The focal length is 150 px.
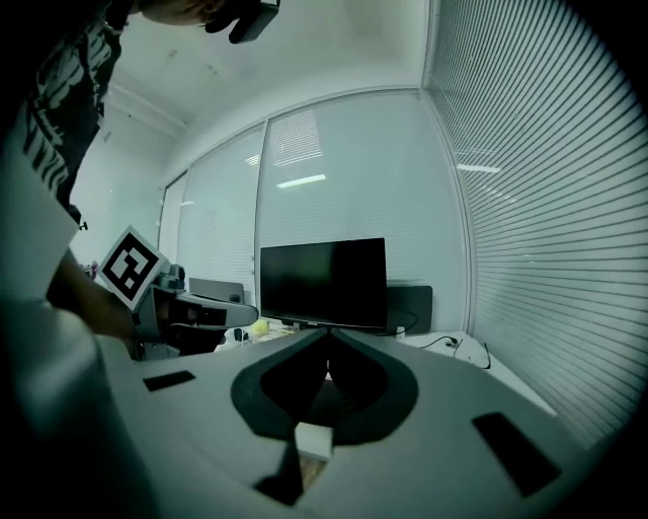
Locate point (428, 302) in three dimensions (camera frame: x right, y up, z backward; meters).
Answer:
(0.484, -0.226, -0.630)

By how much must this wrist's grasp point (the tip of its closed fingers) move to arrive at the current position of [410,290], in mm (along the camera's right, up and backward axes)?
(402, -114, -553)

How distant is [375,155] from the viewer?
80.1 cm

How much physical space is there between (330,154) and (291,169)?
0.944 ft

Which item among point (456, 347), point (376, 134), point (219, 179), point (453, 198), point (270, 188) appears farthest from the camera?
point (219, 179)

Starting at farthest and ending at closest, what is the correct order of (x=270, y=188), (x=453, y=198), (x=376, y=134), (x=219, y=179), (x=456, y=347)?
(x=219, y=179) → (x=270, y=188) → (x=376, y=134) → (x=453, y=198) → (x=456, y=347)

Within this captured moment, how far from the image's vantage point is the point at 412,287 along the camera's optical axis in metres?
0.657

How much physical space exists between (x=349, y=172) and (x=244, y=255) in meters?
0.902

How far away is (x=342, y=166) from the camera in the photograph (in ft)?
2.799

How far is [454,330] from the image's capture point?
2.004 feet

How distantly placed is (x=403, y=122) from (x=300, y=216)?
94.0 centimetres

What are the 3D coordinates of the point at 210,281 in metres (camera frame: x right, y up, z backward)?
(-0.950, -0.214, -1.060)

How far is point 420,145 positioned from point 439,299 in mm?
895

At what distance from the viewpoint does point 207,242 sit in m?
1.196

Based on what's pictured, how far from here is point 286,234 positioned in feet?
3.068

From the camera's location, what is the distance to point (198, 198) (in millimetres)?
1315

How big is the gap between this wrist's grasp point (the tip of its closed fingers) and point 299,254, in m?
0.612

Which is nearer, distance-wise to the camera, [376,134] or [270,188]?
[376,134]

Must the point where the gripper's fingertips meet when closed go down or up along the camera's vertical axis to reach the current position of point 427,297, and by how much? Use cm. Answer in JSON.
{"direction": "down", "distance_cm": 14.8}

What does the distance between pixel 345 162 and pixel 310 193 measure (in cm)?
28.8

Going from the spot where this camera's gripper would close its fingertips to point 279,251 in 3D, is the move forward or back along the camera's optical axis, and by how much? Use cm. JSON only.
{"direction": "forward", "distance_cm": 63.7}

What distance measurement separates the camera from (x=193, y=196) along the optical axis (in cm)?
135.9

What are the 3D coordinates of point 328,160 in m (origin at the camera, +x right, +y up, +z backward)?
(0.011, 0.600, -0.883)

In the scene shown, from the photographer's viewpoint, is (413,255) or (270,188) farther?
(270,188)

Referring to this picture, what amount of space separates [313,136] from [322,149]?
0.165 metres

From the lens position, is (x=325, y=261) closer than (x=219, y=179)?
Yes

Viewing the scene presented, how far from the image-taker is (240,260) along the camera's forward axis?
103.9 cm
